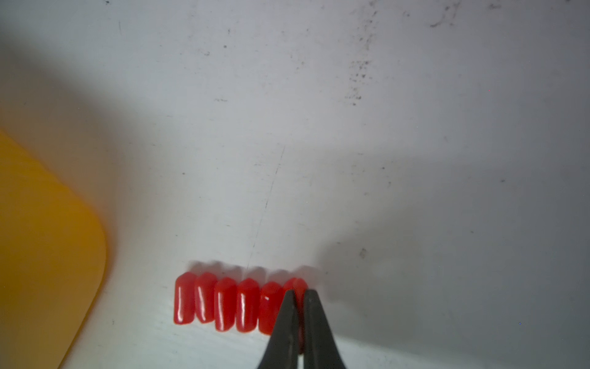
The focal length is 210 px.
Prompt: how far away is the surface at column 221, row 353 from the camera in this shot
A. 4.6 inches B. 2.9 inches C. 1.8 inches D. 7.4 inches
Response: A

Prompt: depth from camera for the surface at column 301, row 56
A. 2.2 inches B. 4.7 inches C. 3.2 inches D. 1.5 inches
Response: B

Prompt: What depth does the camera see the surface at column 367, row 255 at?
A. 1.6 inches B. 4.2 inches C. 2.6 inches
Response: B

